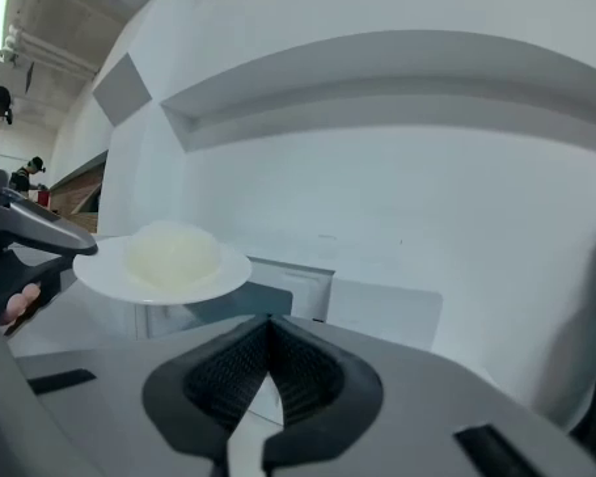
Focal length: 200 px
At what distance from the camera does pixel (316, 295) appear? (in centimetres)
20.6
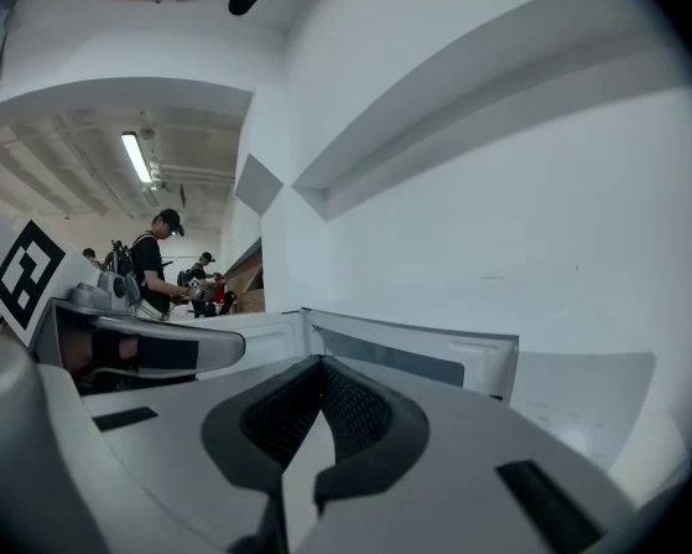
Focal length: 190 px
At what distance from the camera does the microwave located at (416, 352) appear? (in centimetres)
18.5
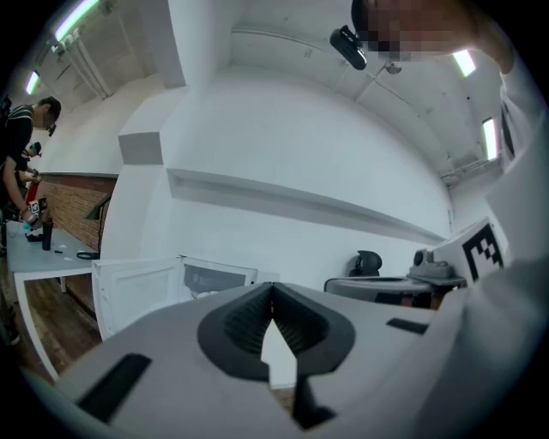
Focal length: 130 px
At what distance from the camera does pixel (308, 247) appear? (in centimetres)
88.8
